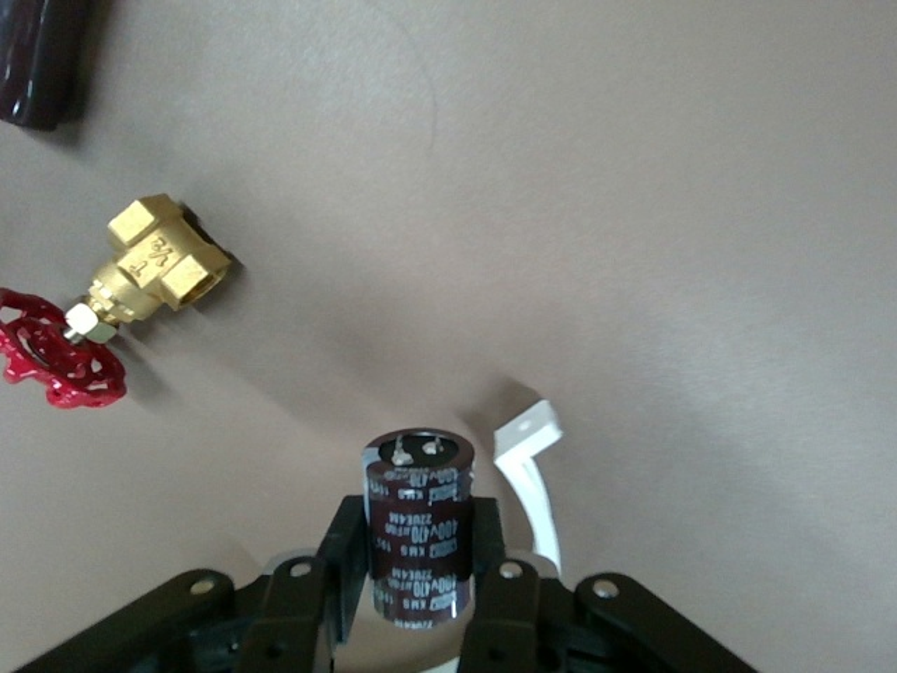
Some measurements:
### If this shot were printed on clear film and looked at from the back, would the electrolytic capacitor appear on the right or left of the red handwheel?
Left.

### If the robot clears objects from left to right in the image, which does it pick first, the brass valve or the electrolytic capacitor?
The brass valve.

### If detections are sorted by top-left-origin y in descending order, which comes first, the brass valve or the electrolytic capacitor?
The electrolytic capacitor.

